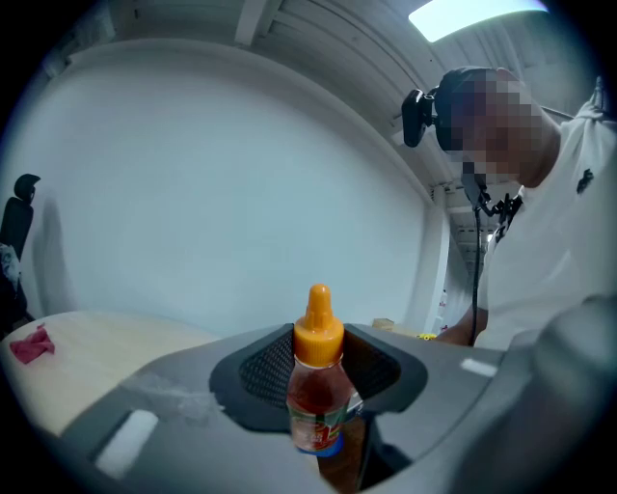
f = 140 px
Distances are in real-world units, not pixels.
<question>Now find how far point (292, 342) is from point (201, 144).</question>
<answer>981 mm.</answer>
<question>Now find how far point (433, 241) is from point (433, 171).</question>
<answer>1061 mm.</answer>
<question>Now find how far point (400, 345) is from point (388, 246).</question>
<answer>1410 mm.</answer>
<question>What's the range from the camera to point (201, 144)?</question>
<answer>576 mm.</answer>
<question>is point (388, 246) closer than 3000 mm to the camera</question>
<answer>Yep.</answer>
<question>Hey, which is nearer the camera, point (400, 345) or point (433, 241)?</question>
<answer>Point (400, 345).</answer>
